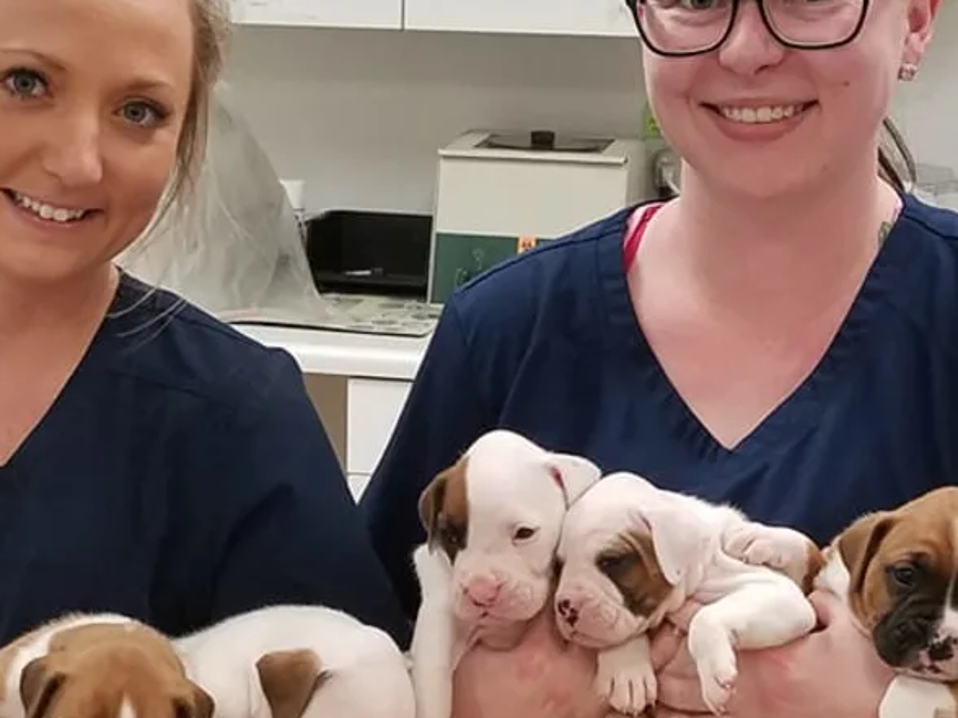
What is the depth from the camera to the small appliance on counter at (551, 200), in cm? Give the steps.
Edge pixels: (429, 262), (651, 150)
Physical span parallel to the image plane ≈ 41.4 cm
Span in the image = √((651 - 429)² + (262 - 150)²) = 249 px
Focal length ≈ 1870 px
Depth = focal length × physical span / span in the image = 1870 × 41.4 / 249 = 310.9 cm
